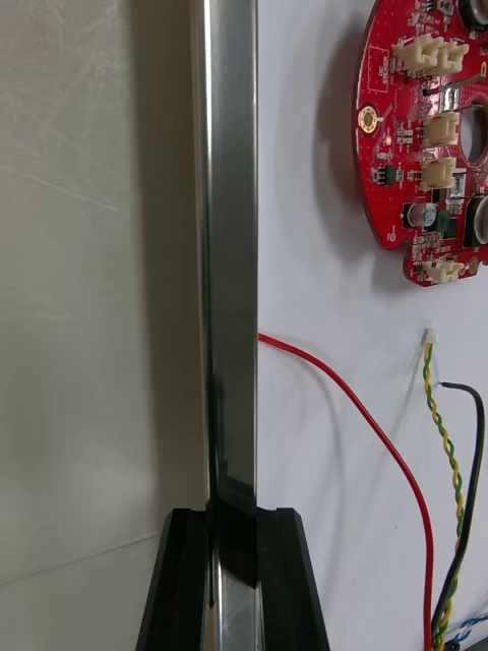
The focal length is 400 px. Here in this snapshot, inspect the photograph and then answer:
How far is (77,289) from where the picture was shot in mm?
101

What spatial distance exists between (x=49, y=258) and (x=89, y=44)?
50 millimetres

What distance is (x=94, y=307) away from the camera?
0.104 meters

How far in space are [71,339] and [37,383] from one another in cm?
1.4

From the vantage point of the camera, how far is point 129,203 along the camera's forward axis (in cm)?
10.2

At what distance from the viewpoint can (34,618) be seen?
0.384 ft

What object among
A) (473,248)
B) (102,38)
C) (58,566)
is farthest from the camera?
(473,248)

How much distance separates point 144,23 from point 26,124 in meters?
0.037

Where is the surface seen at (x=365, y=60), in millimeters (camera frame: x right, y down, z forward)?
(38, -78, 117)

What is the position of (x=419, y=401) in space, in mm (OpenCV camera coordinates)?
(80, 33, 174)

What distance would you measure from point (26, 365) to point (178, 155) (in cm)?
6.6

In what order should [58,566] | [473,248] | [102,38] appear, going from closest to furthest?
[102,38]
[58,566]
[473,248]

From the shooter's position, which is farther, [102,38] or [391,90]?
[391,90]

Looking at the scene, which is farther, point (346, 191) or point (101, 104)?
point (346, 191)

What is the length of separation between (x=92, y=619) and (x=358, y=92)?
18.2cm

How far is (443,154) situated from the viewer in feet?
0.455

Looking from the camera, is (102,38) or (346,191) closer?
(102,38)

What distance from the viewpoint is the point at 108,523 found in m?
0.120

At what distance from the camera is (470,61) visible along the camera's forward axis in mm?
135

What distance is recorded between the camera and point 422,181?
137 mm

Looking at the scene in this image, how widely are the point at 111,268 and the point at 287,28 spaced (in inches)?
3.24

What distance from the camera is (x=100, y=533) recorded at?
0.392ft

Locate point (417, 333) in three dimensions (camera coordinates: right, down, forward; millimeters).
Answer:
(74, 3, 162)
